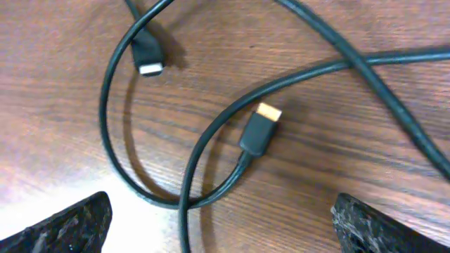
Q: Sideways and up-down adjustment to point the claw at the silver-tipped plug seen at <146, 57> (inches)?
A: 2.1 inches to the left, 1.9 inches up
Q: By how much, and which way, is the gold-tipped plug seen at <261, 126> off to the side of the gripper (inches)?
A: 0.8 inches to the right
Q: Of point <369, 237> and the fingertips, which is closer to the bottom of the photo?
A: point <369, 237>
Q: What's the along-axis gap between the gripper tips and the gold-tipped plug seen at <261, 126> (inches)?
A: 1.5 inches
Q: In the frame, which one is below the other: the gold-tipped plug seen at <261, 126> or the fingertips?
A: the fingertips
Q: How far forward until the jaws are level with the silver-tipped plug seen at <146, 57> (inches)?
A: 3.5 inches
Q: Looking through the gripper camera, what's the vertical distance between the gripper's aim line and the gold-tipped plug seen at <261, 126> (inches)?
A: 0.8 inches up
